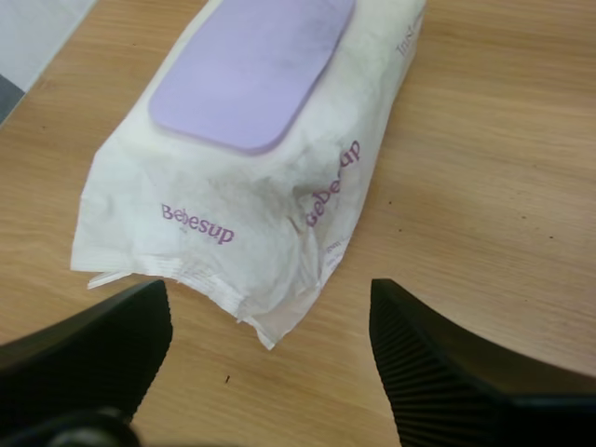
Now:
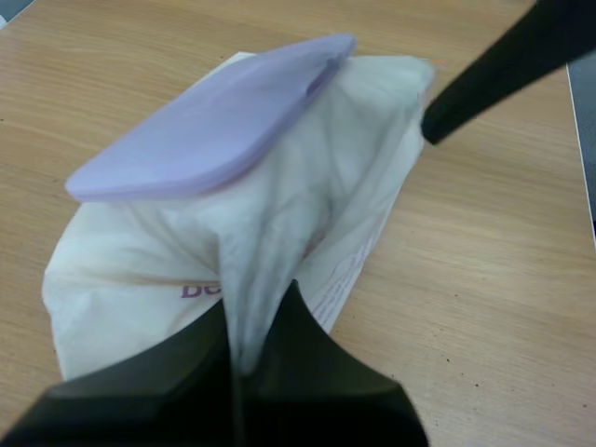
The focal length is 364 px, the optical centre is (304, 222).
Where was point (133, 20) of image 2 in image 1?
out of view
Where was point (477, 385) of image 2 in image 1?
[551, 236]
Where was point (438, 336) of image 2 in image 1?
[514, 199]
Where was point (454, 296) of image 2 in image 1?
[531, 166]
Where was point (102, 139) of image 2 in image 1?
hidden
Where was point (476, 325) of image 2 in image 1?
[552, 189]
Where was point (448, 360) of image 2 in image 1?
[524, 218]
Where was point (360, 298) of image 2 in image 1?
[442, 169]
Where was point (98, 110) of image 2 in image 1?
hidden
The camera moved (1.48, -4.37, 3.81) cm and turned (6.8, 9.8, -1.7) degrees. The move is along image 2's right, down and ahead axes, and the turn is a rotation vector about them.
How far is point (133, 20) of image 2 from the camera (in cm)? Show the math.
Same point in image 1: out of view, so can't triangulate
Depth by eye ~ 29.4 cm
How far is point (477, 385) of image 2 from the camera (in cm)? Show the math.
Same point in image 1: (551, 236)
Lens distortion: small
Corrected for the turn = (551, 236) rotated by (-6.8, -9.8, 1.7) degrees = (470, 282)
Shift in y = 282 - 385 = -103 px
Pixels from centre = 282 - 222 = 60 px
Depth = (focal length * move down - pixels from centre * move ahead) / shift = (364 * (-4.37) - 60 * 3.81) / (-103) = (-1590.68 - 228.6) / (-103) = -1819.28 / (-103) = 17.7 cm
